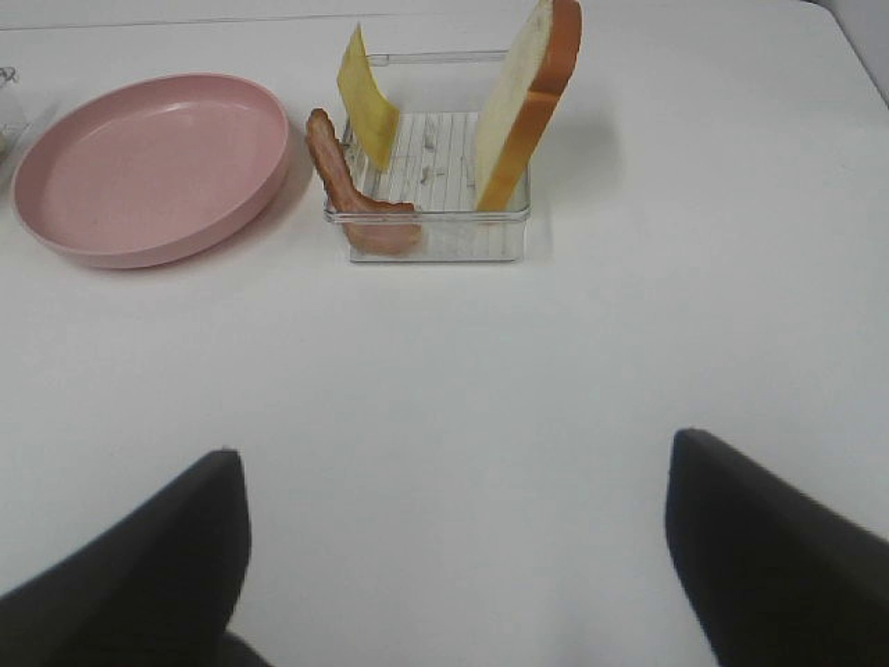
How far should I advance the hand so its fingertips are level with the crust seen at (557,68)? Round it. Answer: About 33 centimetres.
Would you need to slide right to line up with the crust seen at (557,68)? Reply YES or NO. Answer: YES.
